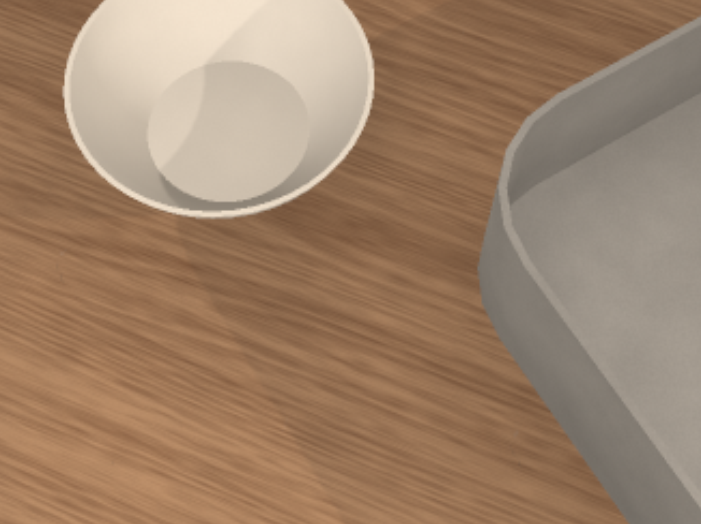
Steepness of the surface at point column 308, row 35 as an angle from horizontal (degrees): 58
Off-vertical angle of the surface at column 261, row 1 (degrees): 31
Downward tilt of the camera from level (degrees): 66
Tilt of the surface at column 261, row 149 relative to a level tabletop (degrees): 0
